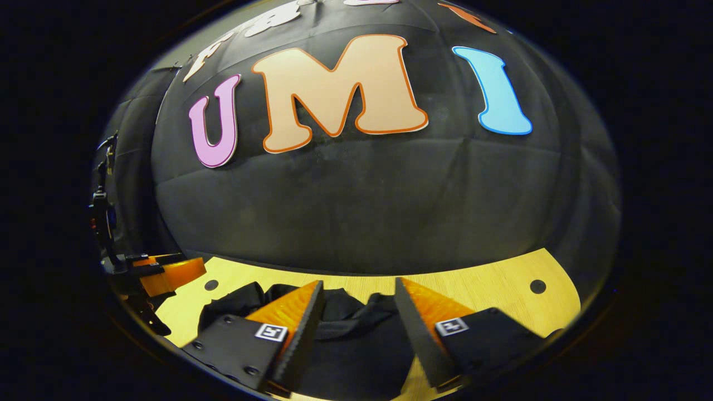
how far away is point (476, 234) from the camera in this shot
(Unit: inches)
14.4 inches

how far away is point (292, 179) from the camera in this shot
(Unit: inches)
15.7 inches

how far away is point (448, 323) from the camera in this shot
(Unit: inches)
2.7 inches

